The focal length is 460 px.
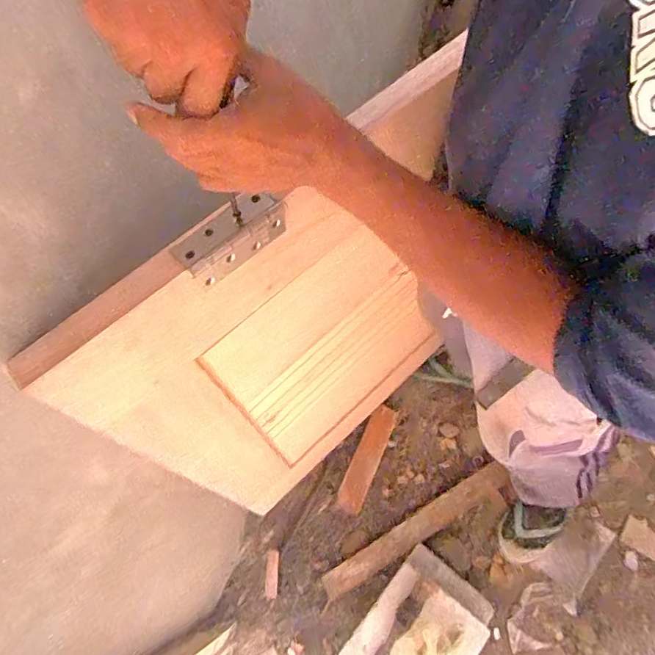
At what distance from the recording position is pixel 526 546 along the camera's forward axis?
3.431ft

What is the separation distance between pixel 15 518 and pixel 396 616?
0.75 m

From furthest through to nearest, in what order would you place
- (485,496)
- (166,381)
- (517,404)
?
(485,496) → (517,404) → (166,381)

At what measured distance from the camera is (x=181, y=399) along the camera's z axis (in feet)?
1.71

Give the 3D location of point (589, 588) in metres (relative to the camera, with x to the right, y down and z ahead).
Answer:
(0.568, 0.566, 1.002)

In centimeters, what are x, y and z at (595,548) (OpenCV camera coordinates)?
(61.0, 50.4, 105.2)

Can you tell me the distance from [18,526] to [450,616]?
0.79 meters

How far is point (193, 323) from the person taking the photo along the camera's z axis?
0.45 meters

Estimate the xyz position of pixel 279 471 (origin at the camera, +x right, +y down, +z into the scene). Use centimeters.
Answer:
(-9.4, 28.3, 90.8)

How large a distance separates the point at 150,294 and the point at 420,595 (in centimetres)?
83.9

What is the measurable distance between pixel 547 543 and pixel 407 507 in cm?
31.6

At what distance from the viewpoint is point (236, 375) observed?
0.58 m

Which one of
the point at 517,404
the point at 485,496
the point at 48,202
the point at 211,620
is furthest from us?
the point at 485,496

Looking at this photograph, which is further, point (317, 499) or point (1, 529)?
point (317, 499)

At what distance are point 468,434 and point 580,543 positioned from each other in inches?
13.33

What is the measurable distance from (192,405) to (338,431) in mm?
529

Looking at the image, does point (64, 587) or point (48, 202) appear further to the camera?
point (64, 587)

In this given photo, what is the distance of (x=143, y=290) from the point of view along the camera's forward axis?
1.276 ft

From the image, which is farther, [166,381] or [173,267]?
[166,381]

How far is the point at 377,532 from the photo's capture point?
1089mm

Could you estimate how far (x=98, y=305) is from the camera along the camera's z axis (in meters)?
0.38

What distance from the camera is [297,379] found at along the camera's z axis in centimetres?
73.4

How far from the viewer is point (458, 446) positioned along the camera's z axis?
3.796 ft
